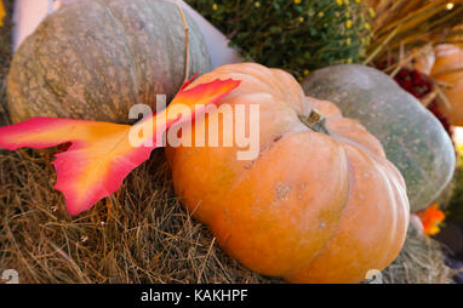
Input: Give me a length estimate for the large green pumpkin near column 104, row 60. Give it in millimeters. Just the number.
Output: 256
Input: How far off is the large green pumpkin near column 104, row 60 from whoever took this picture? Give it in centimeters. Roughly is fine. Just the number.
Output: 64
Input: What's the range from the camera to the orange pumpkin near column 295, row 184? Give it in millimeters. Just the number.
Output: 561
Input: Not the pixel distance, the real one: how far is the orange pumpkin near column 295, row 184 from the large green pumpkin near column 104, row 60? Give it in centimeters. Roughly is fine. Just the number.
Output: 28
